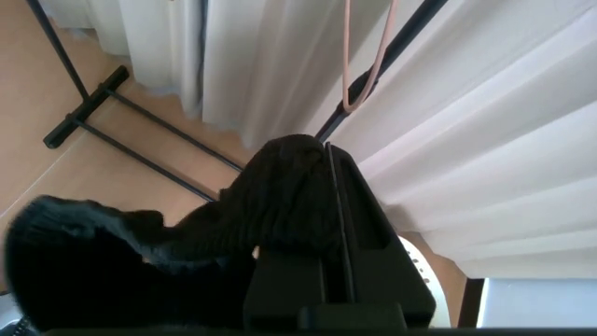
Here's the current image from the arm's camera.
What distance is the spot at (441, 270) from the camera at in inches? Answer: 53.1
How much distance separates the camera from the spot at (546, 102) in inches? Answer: 22.3
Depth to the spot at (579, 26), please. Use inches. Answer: 17.5
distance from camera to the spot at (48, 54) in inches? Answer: 46.0
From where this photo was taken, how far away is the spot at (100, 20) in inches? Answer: 41.2
